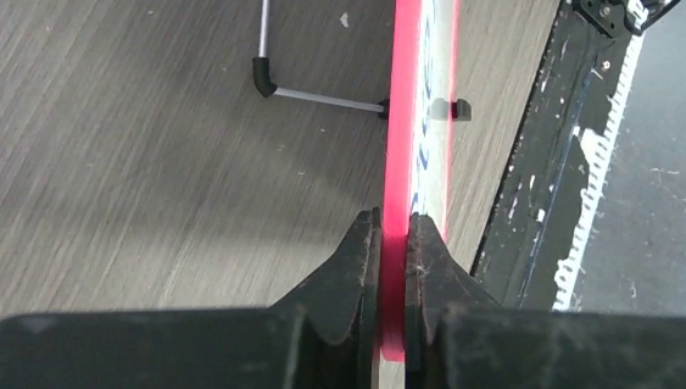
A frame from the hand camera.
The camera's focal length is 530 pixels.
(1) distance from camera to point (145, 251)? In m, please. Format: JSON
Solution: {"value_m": 0.328}
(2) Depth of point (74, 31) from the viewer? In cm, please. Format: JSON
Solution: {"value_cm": 30.5}
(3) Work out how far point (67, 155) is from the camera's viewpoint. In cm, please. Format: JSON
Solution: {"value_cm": 30.7}
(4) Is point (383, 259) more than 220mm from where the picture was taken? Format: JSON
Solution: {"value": false}
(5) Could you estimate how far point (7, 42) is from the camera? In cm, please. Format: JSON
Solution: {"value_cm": 29.2}
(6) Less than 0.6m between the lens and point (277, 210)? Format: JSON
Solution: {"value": true}
